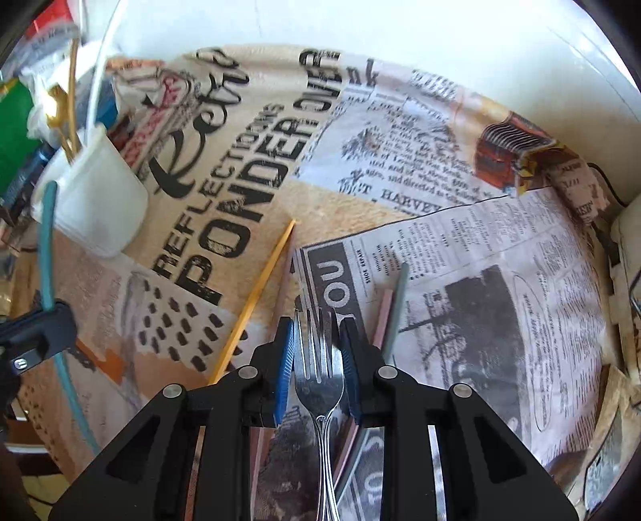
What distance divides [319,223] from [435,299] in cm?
9.3

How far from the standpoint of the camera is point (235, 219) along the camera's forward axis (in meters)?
0.173

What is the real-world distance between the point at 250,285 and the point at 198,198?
0.305 feet

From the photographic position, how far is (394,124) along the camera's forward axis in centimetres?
20.8

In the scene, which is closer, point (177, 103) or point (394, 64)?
point (394, 64)

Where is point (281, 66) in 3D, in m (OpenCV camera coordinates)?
(-0.037, -0.224, 0.212)

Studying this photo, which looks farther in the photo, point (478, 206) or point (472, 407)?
point (478, 206)

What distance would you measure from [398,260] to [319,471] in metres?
0.142

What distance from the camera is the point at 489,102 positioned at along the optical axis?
157 millimetres

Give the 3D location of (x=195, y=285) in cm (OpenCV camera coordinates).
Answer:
(-8.0, 1.4, 15.5)

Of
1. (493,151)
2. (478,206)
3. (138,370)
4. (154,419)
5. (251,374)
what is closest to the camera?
(154,419)

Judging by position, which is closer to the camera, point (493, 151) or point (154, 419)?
point (154, 419)

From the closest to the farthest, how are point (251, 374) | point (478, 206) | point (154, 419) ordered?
point (154, 419)
point (251, 374)
point (478, 206)

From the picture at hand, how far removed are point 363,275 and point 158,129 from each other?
0.306 m

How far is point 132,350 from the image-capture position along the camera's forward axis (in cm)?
13.8

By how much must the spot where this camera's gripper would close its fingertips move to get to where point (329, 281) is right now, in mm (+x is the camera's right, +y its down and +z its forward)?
(8, -26, 22)

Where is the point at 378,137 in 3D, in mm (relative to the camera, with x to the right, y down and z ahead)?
(59, -116, 200)

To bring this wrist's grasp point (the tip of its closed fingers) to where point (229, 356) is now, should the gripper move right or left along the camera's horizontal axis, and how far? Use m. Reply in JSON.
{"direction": "left", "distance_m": 0.052}

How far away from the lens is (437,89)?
0.170 meters

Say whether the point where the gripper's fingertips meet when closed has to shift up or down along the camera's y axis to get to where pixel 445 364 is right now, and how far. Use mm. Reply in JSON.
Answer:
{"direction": "down", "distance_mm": 23}

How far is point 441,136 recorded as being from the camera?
20.1 centimetres

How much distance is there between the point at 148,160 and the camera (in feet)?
0.702

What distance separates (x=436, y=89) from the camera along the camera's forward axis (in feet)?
0.561

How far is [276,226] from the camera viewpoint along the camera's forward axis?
16.9 centimetres

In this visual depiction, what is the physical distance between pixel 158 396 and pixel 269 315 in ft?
0.294

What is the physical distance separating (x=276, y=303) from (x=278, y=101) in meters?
0.222

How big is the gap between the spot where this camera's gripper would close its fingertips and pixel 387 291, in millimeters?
51
